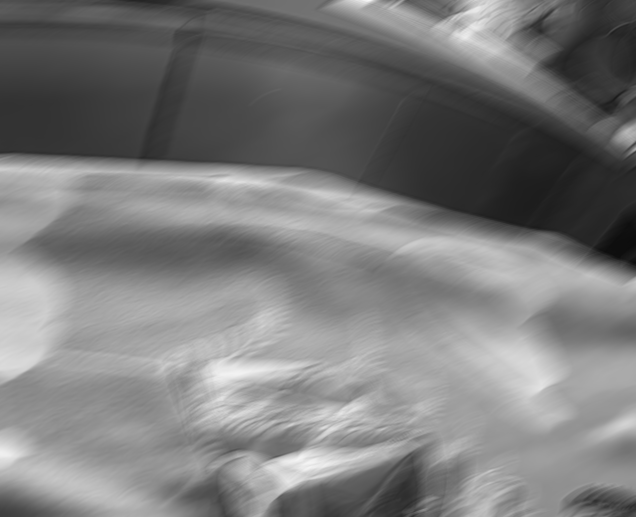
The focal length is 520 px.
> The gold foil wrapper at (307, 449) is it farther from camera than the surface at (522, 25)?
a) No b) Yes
a) No
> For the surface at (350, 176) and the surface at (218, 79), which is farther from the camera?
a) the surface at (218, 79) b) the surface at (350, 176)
b) the surface at (350, 176)
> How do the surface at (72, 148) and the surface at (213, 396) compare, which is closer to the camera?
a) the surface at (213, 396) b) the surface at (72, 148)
a) the surface at (213, 396)
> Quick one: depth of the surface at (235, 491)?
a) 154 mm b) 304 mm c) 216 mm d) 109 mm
d) 109 mm
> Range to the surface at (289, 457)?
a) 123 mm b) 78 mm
a) 123 mm
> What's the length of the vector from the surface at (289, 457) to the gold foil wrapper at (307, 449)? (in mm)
7 mm
